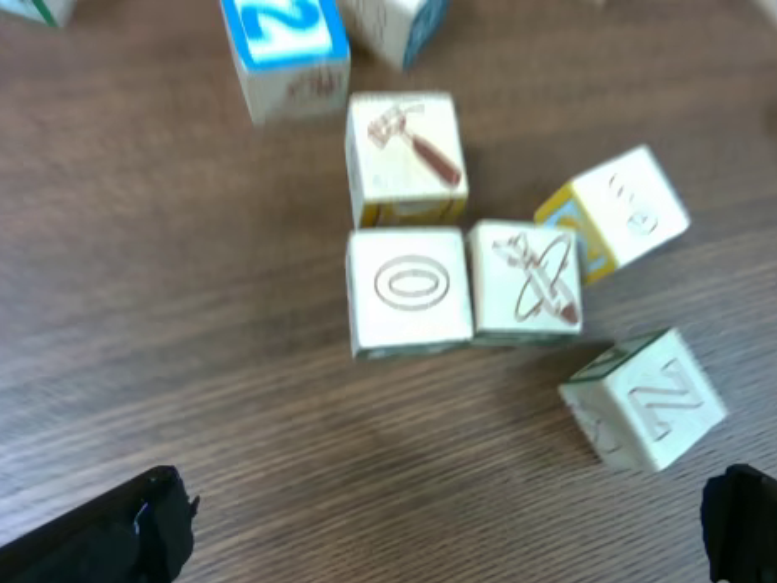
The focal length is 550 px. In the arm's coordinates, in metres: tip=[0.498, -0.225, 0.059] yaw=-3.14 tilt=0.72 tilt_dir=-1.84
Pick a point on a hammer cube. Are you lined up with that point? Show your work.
Hammer cube: pixel (405, 155)
Where the gripper would land if lowered vertically: (394, 469)
Offset right in the image ≈ -0.005 m (measured in the arm's xy plane; from this camera angle, the point appears right of the landing spot)
Offset up in the image ≈ 0.086 m
Image right, in the arm's axes = (cos(yaw), sin(yaw)) = (cos(-3.14), sin(-3.14)) = (-1.000, -0.002)
Image up, in the arm's axes = (-sin(yaw), cos(yaw)) = (0.002, -1.000)
Move = offset right × image right + offset up × image up = -0.005 × (-1.000, -0.002) + 0.086 × (0.002, -1.000) = (0.005, -0.086) m
Goal = tip + move = (0.498, -0.225) + (0.005, -0.086) = (0.503, -0.311) m
Length of the move = √(0.005² + (-0.086)²) = 0.086 m
Lined up (within 0.02 m)? 0.086 ≥ 0.02, so no
